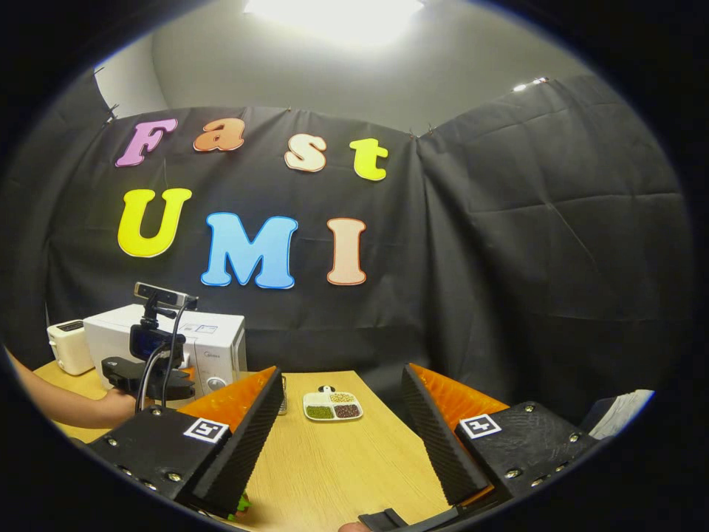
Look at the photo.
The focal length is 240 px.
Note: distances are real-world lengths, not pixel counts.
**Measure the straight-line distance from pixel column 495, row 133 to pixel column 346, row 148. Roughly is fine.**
70 centimeters

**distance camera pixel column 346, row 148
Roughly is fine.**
103 centimeters

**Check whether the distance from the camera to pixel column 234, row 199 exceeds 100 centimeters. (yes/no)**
no

